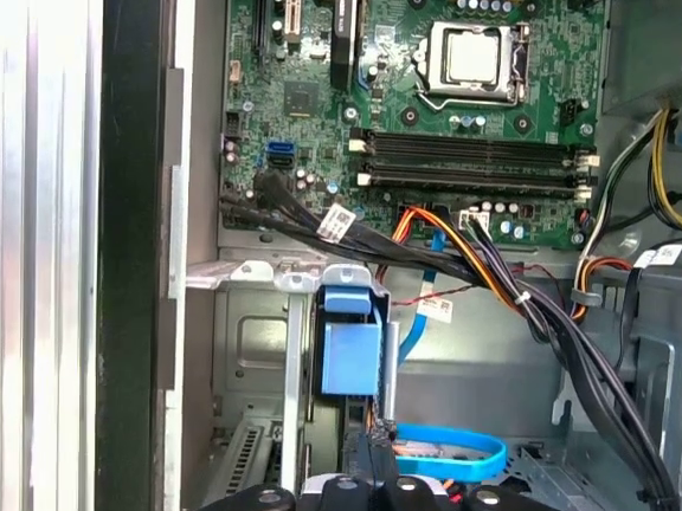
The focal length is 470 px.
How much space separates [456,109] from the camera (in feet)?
1.014

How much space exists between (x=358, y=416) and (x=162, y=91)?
0.439 feet

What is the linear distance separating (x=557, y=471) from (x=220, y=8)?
37.3cm

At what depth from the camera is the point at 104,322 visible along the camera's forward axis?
0.494ft

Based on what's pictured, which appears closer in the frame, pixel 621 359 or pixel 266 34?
pixel 621 359

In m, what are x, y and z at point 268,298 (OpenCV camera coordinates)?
(-0.050, 0.030, 0.325)

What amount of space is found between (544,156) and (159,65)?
24.7cm

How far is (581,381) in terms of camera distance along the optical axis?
0.225 m

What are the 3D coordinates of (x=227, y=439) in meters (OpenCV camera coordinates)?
(-0.073, 0.120, 0.300)

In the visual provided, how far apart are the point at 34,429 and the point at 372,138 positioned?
312 millimetres

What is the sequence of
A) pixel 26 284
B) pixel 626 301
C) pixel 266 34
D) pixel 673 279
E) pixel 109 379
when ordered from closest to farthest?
pixel 109 379
pixel 673 279
pixel 626 301
pixel 266 34
pixel 26 284

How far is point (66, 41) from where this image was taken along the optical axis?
0.316 metres

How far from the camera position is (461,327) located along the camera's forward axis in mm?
335

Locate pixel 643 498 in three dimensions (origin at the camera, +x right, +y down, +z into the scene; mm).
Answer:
(139, 112, 210)

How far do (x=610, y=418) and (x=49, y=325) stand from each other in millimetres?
348

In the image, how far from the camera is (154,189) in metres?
0.150

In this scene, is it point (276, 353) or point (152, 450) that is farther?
point (276, 353)

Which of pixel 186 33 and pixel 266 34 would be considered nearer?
pixel 186 33

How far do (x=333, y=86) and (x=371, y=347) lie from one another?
0.171m

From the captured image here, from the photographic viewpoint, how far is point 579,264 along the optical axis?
306 mm

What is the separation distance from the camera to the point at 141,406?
15.3 centimetres

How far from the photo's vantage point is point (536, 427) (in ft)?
1.113

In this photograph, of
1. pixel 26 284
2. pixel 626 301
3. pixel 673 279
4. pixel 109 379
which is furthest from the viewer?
pixel 26 284
